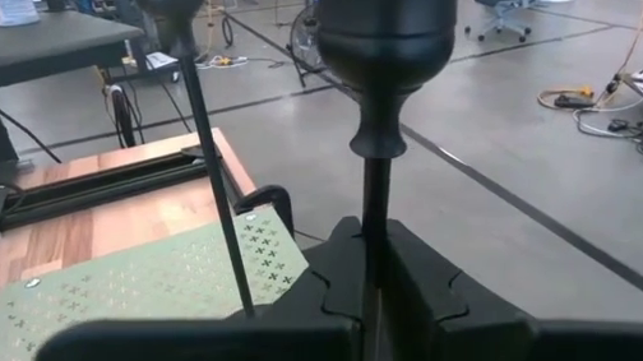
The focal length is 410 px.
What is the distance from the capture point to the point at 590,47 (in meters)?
3.489

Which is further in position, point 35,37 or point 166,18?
point 35,37

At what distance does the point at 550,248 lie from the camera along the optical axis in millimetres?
1605

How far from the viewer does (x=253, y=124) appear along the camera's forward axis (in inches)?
100.36

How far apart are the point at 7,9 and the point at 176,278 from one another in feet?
3.607

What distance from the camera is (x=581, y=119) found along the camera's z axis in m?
2.471

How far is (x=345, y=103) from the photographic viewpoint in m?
2.751

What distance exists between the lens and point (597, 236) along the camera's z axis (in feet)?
5.388

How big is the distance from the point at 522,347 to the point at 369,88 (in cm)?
5.6

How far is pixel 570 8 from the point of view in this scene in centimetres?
433.3

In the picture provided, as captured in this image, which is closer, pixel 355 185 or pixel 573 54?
pixel 355 185

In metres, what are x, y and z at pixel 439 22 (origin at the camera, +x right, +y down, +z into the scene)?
(0.022, -0.030, 0.076)

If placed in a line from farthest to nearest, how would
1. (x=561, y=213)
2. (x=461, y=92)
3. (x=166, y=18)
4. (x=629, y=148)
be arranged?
(x=461, y=92), (x=629, y=148), (x=561, y=213), (x=166, y=18)

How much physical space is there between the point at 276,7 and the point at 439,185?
146.36 inches

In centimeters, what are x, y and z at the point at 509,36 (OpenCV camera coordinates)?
(180.8, -138.5, 387.6)

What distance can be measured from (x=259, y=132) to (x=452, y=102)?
130.2 cm

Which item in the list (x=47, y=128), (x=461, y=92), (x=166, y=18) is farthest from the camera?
(x=461, y=92)

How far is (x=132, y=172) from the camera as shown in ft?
2.178

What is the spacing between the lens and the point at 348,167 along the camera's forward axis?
210.1 centimetres

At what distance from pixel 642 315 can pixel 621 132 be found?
1.403 metres

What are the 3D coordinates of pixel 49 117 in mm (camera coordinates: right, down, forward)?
(-1729, -399, 2658)

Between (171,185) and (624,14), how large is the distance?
198.85 inches

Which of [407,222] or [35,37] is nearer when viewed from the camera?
[35,37]
